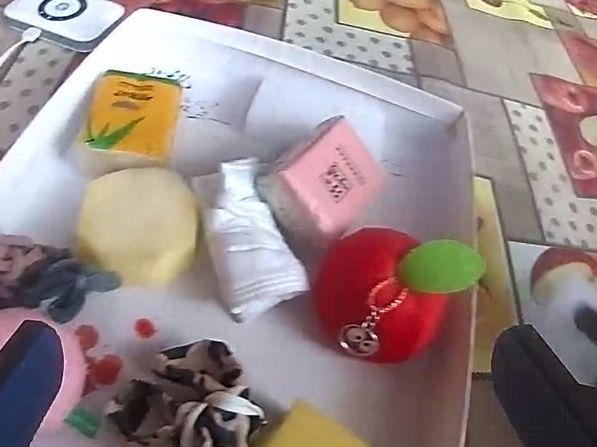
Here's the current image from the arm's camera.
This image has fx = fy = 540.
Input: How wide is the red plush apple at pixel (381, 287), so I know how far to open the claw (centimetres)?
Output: 6.7 cm.
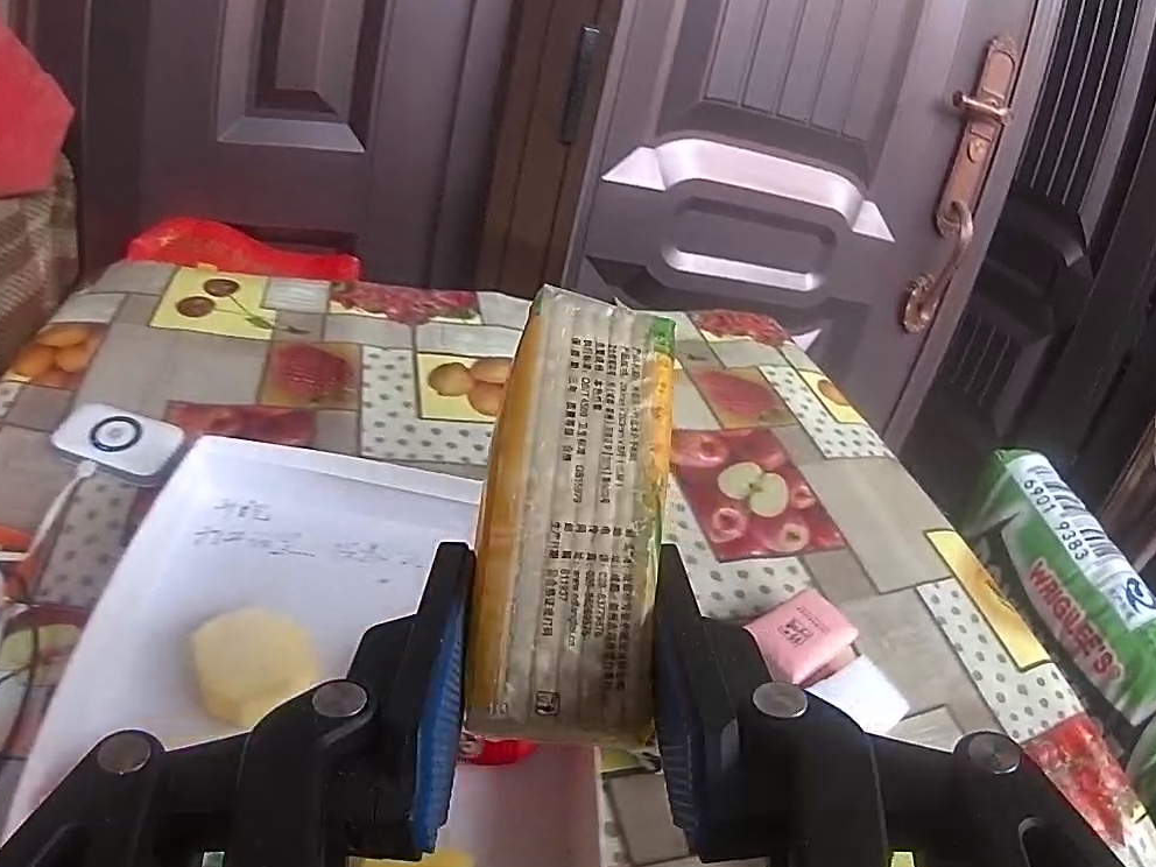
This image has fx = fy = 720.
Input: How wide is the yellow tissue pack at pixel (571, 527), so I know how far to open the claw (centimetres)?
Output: 2.7 cm.
